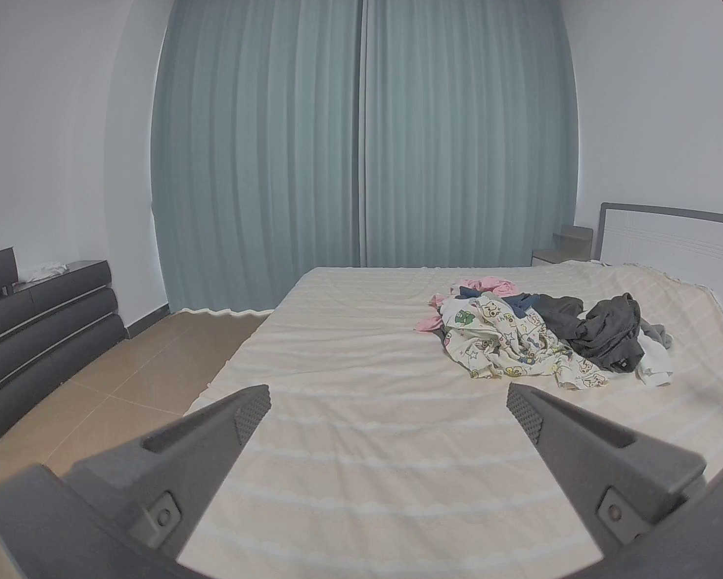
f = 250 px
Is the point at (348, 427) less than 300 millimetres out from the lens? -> no
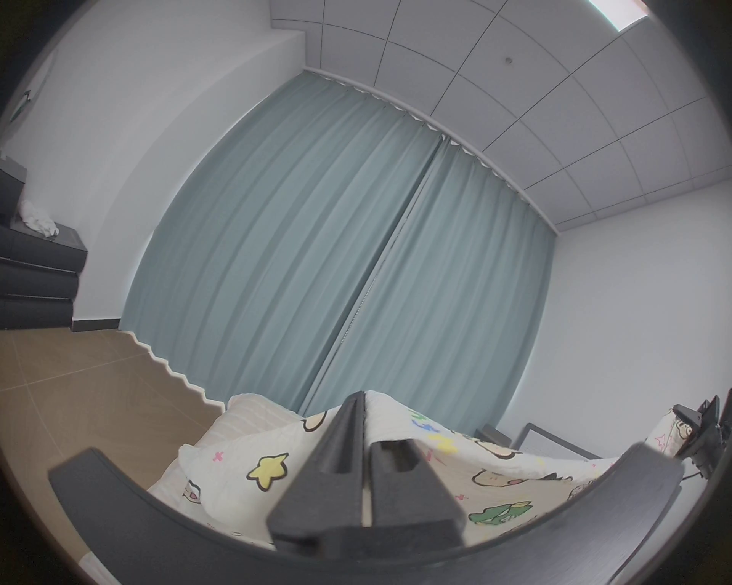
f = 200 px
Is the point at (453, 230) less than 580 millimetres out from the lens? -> no
